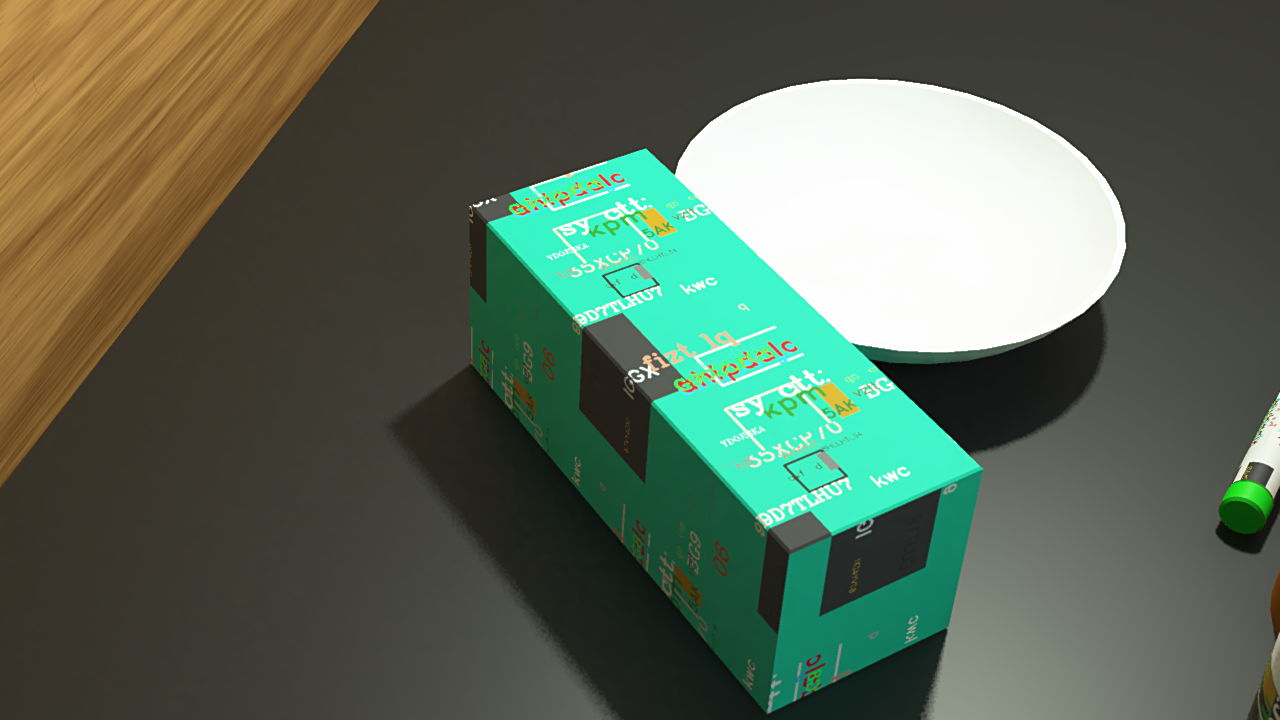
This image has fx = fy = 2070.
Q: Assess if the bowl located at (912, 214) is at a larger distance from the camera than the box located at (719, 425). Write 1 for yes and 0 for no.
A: 1
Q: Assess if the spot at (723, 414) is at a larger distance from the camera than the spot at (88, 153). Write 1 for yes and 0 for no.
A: 0
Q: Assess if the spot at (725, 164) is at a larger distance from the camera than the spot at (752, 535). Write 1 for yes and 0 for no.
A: 1
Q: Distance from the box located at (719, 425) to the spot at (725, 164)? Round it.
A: about 21 centimeters
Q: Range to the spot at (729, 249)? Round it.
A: about 69 centimeters
